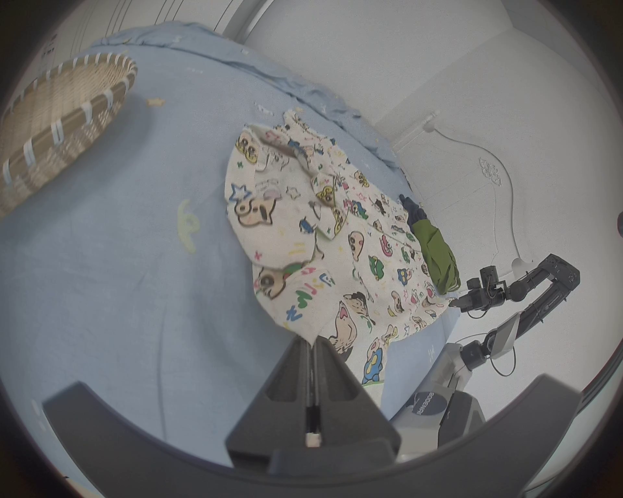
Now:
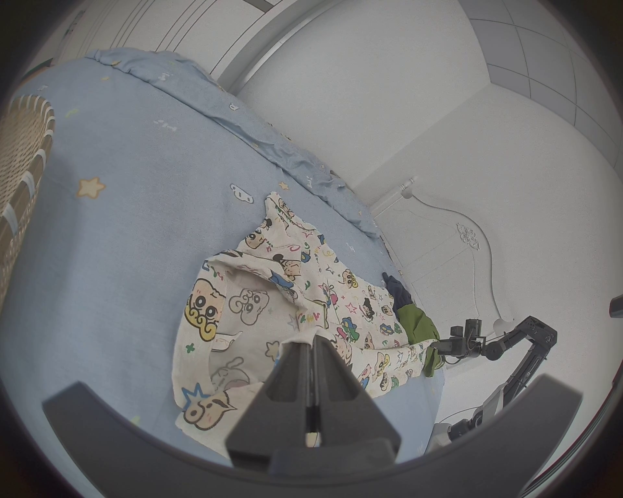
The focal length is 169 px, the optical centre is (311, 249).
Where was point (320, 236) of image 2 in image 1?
[332, 140]
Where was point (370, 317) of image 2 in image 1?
[381, 214]
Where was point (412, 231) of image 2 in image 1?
[434, 164]
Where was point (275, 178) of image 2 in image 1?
[290, 103]
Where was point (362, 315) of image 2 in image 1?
[372, 204]
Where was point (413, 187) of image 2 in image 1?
[435, 121]
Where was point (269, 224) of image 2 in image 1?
[287, 127]
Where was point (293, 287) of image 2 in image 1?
[307, 153]
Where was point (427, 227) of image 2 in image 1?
[448, 161]
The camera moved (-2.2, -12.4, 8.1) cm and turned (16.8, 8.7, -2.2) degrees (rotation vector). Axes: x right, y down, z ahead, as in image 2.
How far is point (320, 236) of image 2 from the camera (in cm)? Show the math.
In image 1: (332, 140)
Lens distortion: too large to triangulate
Depth by eye ~ 36.1 cm
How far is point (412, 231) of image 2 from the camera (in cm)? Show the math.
In image 1: (434, 164)
Lens distortion: too large to triangulate
Depth by eye ~ 117.2 cm
